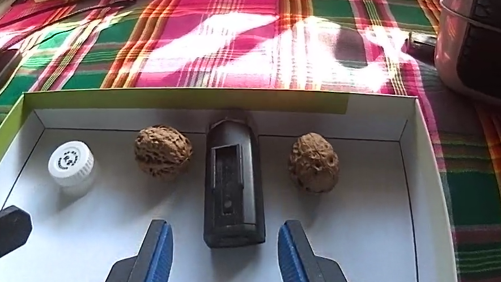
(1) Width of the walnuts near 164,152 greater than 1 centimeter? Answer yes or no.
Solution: yes
